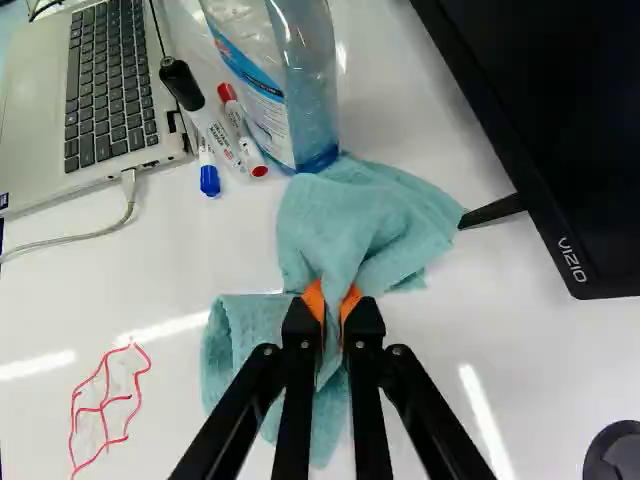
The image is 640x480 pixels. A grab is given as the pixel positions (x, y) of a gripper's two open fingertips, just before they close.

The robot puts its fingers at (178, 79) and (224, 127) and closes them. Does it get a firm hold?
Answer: Yes

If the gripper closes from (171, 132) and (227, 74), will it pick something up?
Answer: No

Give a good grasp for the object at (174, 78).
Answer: [[170, 103], [226, 99]]

